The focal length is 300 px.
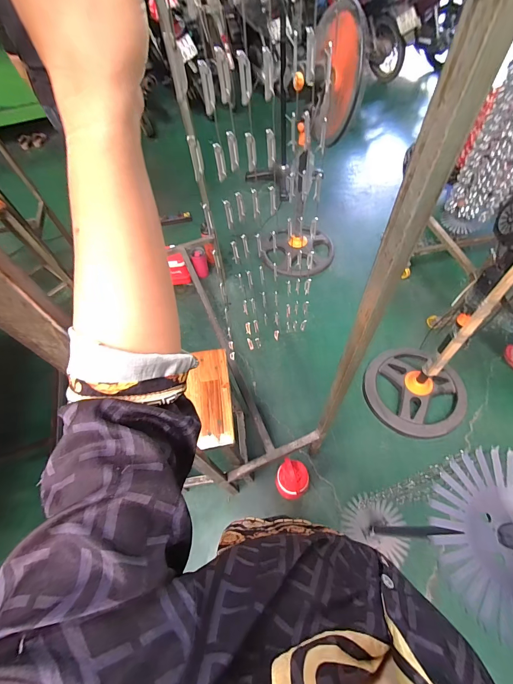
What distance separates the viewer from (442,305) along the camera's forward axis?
171.2 cm

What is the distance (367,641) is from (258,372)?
138.0cm

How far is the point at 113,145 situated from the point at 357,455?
1412 mm

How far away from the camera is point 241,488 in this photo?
128.9 cm

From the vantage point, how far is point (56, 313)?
242 millimetres

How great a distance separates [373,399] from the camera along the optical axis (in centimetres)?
144.6

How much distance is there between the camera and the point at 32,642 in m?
0.14

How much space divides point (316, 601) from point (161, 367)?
23.7 centimetres

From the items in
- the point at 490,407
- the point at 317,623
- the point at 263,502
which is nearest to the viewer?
the point at 317,623

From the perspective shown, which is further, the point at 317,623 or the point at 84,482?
the point at 317,623

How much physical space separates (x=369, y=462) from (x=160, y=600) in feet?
4.33

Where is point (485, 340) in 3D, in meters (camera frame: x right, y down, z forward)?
(1.251, -0.001, 1.585)

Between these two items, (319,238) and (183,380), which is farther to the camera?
(319,238)

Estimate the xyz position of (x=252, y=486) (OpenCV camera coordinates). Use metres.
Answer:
(-0.016, 0.636, 1.291)

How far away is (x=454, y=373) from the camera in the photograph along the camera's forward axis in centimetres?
148.5

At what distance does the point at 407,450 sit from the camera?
1.32 m

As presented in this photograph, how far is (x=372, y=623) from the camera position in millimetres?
227

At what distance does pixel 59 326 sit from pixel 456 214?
2.03 meters

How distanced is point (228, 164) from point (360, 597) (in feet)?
1.48

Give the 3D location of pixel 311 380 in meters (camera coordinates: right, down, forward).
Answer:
(0.296, 0.211, 1.592)

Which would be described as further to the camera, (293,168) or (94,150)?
(293,168)

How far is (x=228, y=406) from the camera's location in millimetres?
828

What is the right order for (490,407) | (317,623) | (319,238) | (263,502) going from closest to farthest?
(317,623)
(263,502)
(490,407)
(319,238)
